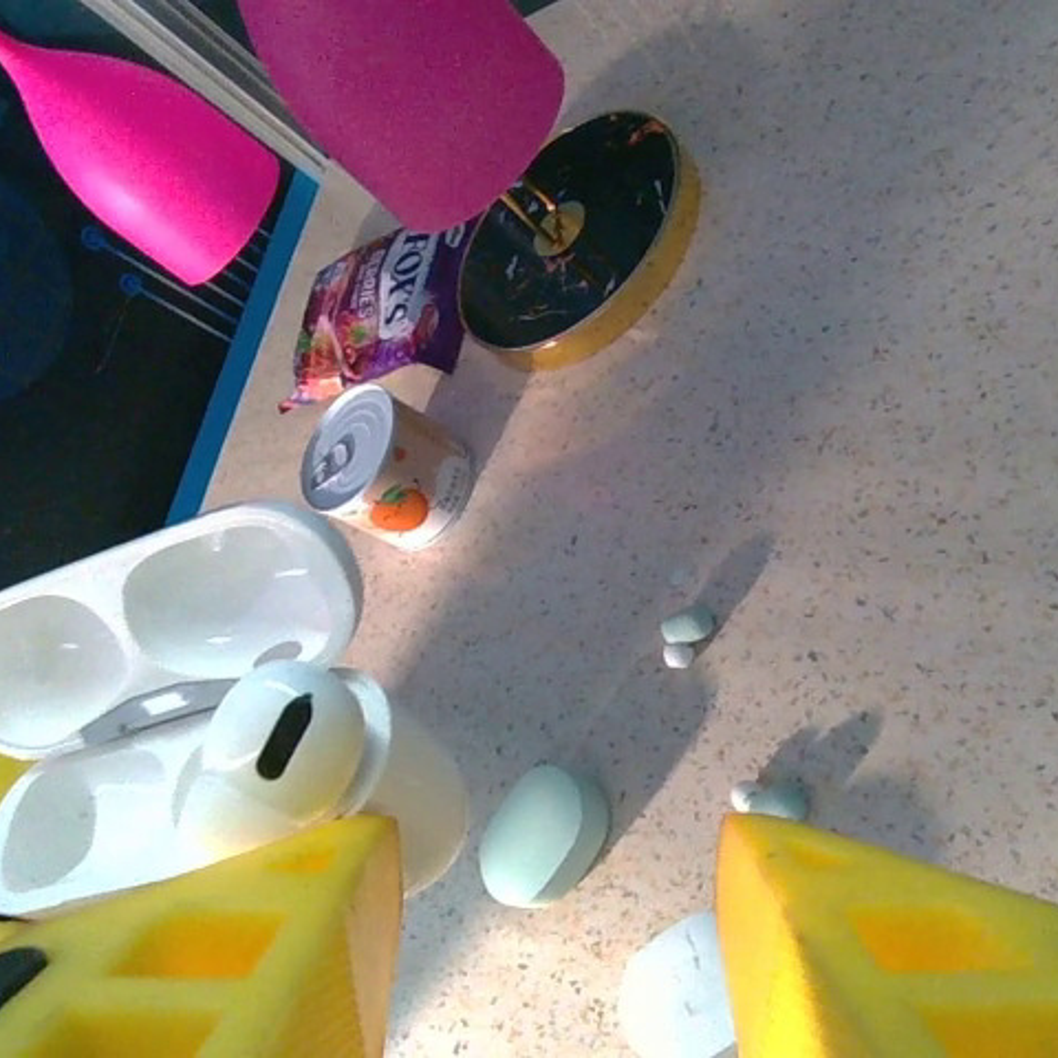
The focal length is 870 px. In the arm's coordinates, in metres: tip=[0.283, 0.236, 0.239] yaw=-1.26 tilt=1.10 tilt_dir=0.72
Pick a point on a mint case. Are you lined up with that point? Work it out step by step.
Mint case: pixel (545, 834)
Going straight down, the gripper lands at: (1035, 947)
Offset right in the image ≈ -0.161 m
Offset up in the image ≈ 0.046 m
Image right, in the arm's axes = (cos(yaw), sin(yaw)) = (cos(-1.26), sin(-1.26)) = (0.306, -0.952)
Image up, in the arm's axes = (-sin(yaw), cos(yaw)) = (0.952, 0.306)
Move = offset right × image right + offset up × image up = -0.161 × (0.306, -0.952) + 0.046 × (0.952, 0.306) = (-0.005, 0.167) m
Target = tip + move = (0.283, 0.236) + (-0.005, 0.167) = (0.278, 0.403) m
Distance to move = √((-0.005)² + 0.167²) = 0.167 m
Lined up (within 0.02 m)? 0.167 ≥ 0.02, so no
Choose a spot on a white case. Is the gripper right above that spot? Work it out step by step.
White case: pixel (684, 992)
Going straight down, the gripper lands at: (1035, 947)
Offset right in the image ≈ -0.103 m
Offset up in the image ≈ -0.010 m
Image right, in the arm's axes = (cos(yaw), sin(yaw)) = (cos(-1.26), sin(-1.26)) = (0.306, -0.952)
Image up, in the arm's axes = (-sin(yaw), cos(yaw)) = (0.952, 0.306)
Move = offset right × image right + offset up × image up = -0.103 × (0.306, -0.952) + (-0.010) × (0.952, 0.306) = (-0.041, 0.095) m
Target = tip + move = (0.283, 0.236) + (-0.041, 0.095) = (0.242, 0.331) m
Distance to move = √((-0.041)² + 0.095²) = 0.103 m
Lined up (within 0.02 m)? 0.103 ≥ 0.02, so no
